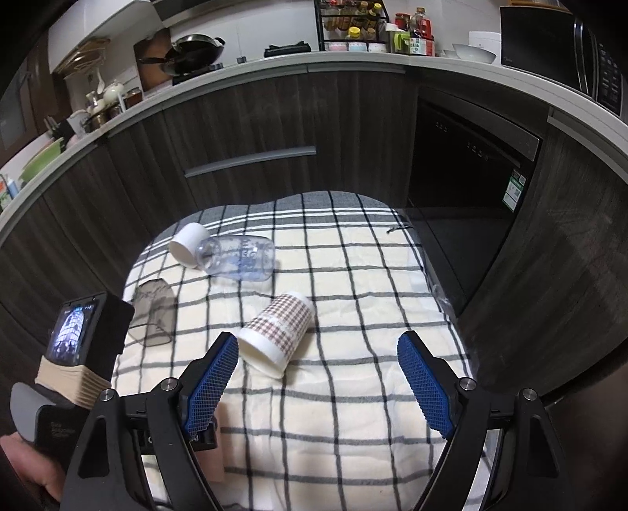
Depth reading at pixel column 271, row 77, in mm?
648 mm
Point to a checked paper cup, then give the depth in mm. If something is missing from the image, reply "null".
column 276, row 332, 248 mm
